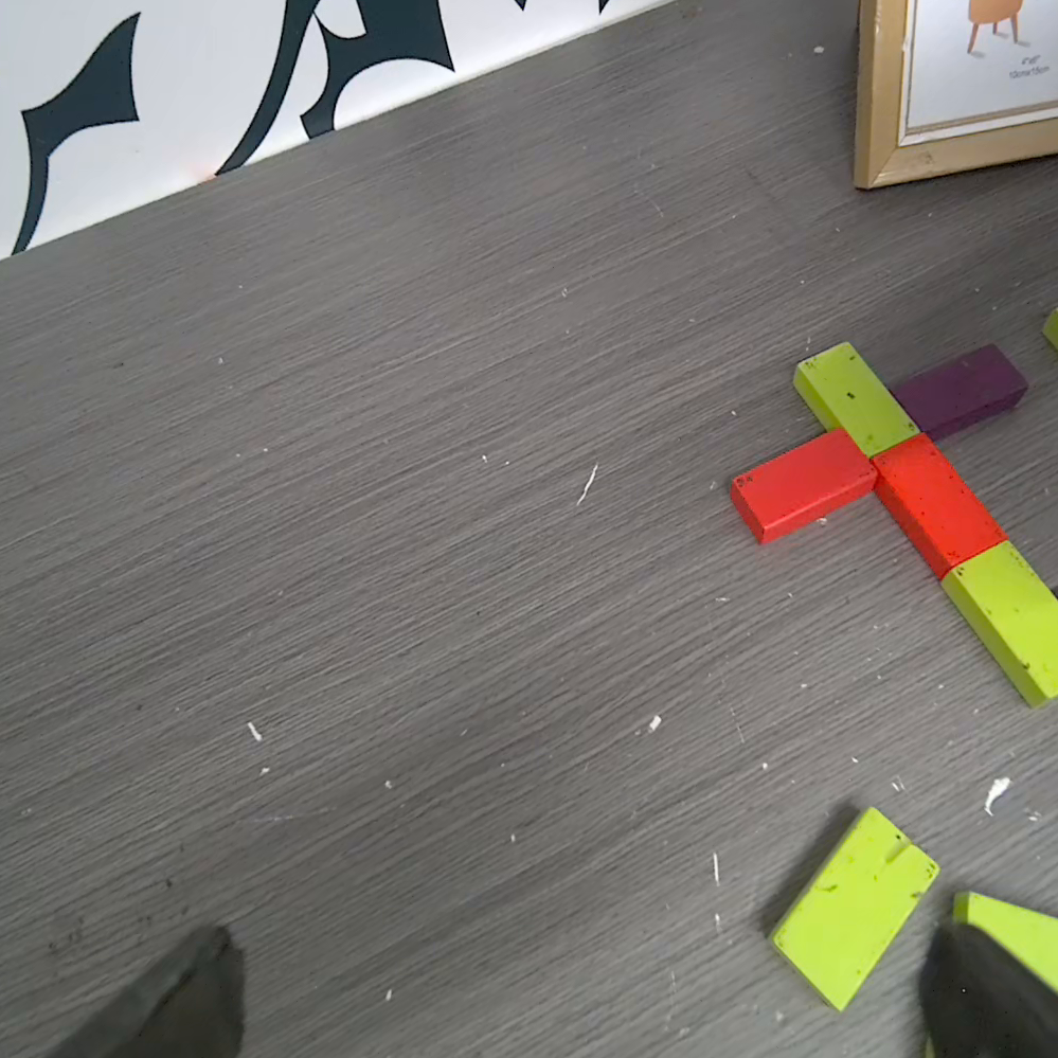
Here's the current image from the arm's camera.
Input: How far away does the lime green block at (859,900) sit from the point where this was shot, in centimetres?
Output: Roughly 25.1 cm.
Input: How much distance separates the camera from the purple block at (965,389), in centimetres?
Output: Close to 33.7 cm.
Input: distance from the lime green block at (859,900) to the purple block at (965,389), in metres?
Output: The distance is about 0.225 m.
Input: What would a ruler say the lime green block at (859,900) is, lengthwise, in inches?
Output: That's around 2.3 in.
